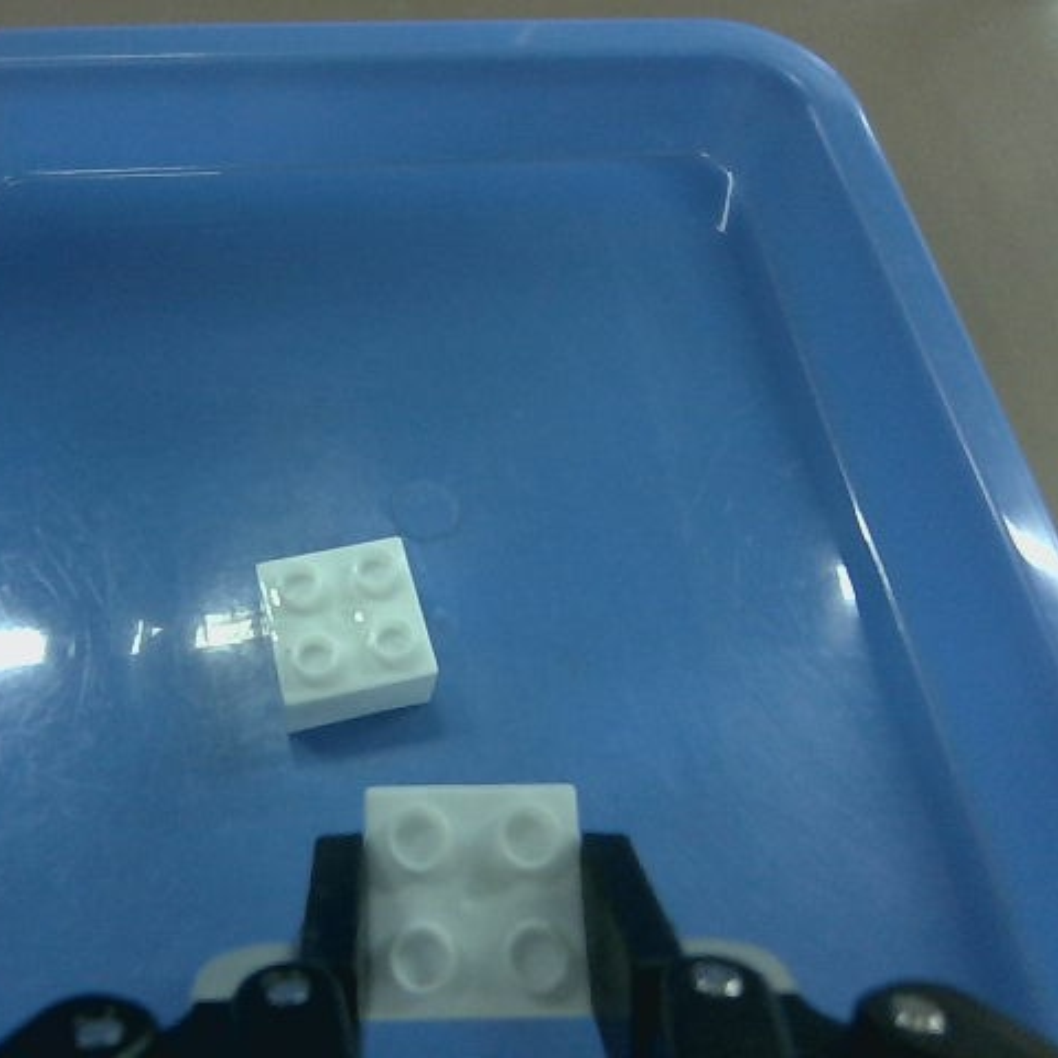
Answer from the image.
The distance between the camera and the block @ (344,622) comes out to 8.3 inches.
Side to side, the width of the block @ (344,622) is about 1.2 inches.
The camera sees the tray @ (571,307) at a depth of 11.0 inches.
